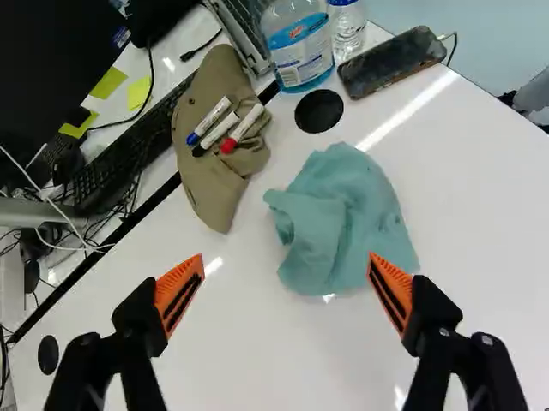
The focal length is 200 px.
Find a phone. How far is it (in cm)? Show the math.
Location: (393, 62)
Edge pixels: (343, 84), (437, 39)
Size in the image = sqrt((437 - 343)^2 + (84 - 39)^2) = 104 px
Physical size ≈ 16.5 cm
Depth = focal length * physical size / size in the image = 200 * 16.5 / 104 = 31.7 cm
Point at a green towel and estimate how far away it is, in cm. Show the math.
Location: (346, 226)
Edge pixels: (314, 151), (355, 290)
Size in the image = sqrt((355 - 314)^2 + (290 - 151)^2) = 145 px
Physical size ≈ 22.7 cm
Depth = focal length * physical size / size in the image = 200 * 22.7 / 145 = 31.3 cm
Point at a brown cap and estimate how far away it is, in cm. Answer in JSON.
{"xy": [230, 184], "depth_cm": 37.6}
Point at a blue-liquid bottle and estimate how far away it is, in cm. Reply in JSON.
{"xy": [298, 53], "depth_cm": 32.0}
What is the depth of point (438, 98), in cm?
31.9
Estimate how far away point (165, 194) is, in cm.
46.1
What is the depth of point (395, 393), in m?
0.261
